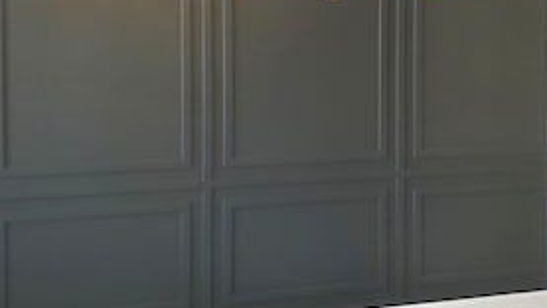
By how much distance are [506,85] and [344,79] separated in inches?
37.0

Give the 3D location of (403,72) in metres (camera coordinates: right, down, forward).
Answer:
(0.68, -0.42, 4.93)

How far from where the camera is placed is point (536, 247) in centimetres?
529

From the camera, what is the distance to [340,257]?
4.95 m

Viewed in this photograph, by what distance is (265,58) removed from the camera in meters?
4.73

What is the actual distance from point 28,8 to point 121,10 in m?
0.40

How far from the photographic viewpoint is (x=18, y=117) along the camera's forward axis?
4440 millimetres

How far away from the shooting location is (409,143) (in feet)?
16.4

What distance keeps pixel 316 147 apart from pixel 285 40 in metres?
0.56

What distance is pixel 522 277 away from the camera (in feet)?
17.3

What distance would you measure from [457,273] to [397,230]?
0.44 meters

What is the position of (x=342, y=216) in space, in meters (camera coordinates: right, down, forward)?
(0.36, 0.32, 4.94)

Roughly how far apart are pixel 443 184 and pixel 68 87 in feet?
6.49

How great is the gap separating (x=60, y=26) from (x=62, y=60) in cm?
15

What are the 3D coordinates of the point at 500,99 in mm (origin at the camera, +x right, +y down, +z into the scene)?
(1228, -291, 5108)

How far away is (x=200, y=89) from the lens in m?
4.64

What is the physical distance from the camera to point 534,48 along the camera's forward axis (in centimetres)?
513

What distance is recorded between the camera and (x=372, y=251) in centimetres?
500

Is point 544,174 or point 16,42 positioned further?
point 544,174
